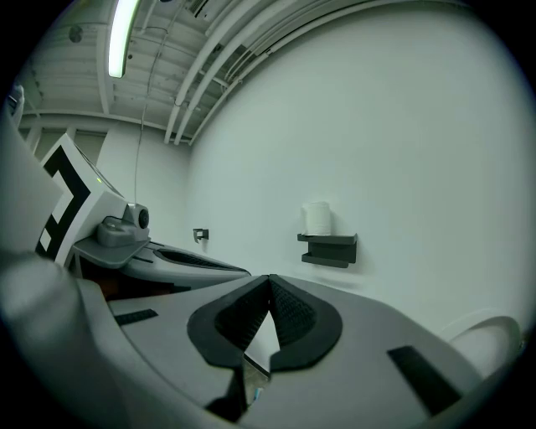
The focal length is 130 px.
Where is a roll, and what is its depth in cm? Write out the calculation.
Position in the image: (317, 218)
Opposite edges: (316, 202), (316, 235)
Span in the image = 235 - 202 = 33 px
True span ≈ 9.9 cm
Depth = focal length * true span / span in the image = 130 * 9.9 / 33 = 39.0 cm
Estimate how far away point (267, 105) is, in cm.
69.0
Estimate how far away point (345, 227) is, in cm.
38.4
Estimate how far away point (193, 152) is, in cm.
188.9
